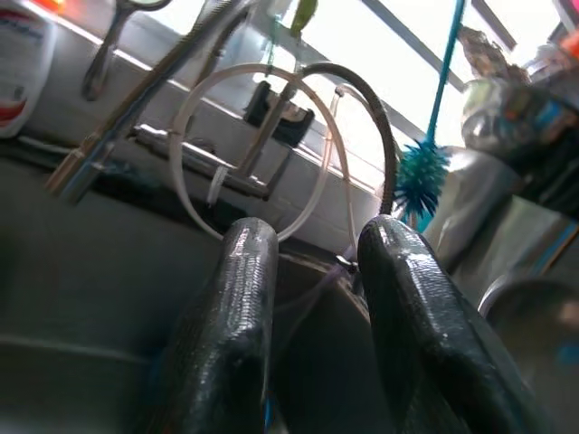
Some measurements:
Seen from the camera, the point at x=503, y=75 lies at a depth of 460mm.
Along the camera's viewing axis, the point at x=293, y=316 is 562mm out.
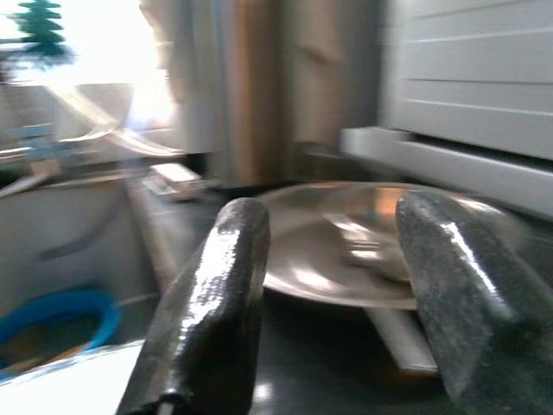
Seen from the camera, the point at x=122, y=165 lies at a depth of 516mm.
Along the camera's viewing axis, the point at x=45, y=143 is 365mm out.
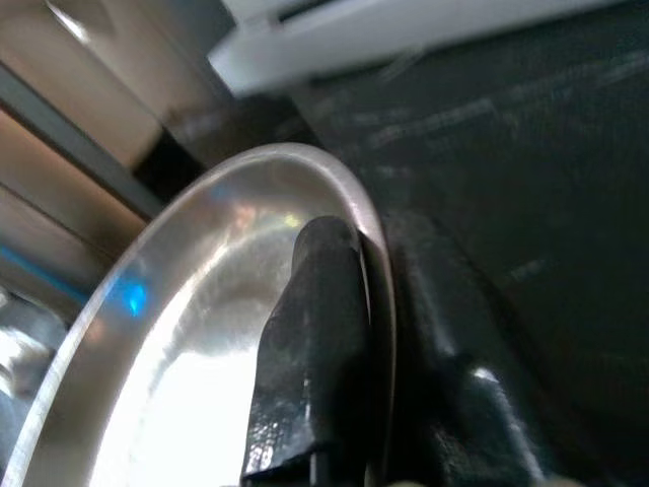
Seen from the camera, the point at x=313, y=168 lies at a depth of 129mm.
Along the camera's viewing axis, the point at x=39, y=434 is 167mm out.
